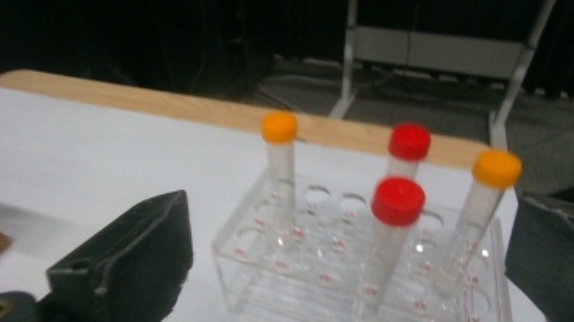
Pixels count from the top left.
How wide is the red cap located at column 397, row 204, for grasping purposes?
0.7 inches
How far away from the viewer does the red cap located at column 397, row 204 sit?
5.3 inches
